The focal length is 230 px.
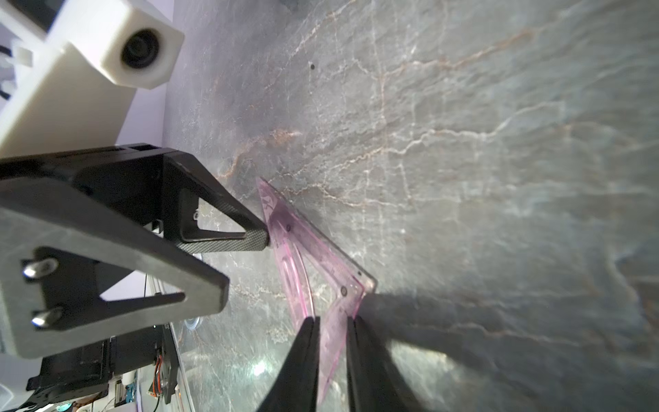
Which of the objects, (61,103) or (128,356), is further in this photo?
(128,356)

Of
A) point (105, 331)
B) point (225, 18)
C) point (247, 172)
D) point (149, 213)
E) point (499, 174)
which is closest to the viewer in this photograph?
point (499, 174)

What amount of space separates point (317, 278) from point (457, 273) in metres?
0.068

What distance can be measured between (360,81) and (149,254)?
10.9 centimetres

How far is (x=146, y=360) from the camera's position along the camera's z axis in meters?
0.377

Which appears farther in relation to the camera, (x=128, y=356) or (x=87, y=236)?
(x=128, y=356)

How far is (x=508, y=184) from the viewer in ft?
0.215

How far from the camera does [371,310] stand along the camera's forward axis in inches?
3.80

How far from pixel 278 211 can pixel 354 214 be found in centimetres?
6.4

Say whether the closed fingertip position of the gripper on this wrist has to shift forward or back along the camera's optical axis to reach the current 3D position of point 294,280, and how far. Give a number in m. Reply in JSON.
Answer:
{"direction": "forward", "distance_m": 0.039}

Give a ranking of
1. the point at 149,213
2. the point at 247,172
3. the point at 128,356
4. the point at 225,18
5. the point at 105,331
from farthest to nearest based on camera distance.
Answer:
the point at 128,356, the point at 225,18, the point at 247,172, the point at 149,213, the point at 105,331

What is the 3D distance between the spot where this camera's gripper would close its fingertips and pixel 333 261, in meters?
0.029

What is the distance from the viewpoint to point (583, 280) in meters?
0.055

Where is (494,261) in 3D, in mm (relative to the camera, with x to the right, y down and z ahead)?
(48, 17, 67)

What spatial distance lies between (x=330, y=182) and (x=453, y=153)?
0.058 metres

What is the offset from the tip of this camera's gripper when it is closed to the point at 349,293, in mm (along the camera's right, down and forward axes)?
(8, -11, 9)

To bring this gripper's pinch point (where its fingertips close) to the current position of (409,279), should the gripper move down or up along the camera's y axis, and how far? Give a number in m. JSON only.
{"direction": "up", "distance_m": 0.023}

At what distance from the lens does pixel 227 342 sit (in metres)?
0.203

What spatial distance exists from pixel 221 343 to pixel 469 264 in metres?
0.227

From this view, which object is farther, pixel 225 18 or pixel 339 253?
pixel 225 18

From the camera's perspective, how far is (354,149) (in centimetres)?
10.7

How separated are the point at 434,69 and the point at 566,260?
0.216 ft

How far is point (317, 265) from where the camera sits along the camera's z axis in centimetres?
12.1

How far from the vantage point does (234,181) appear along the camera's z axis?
20.7 centimetres

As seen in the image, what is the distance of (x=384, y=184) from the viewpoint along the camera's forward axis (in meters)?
0.094

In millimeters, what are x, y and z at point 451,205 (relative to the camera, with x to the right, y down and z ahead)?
(40, 2, 76)

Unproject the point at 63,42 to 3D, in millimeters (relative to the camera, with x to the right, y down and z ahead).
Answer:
(-87, -48, 75)
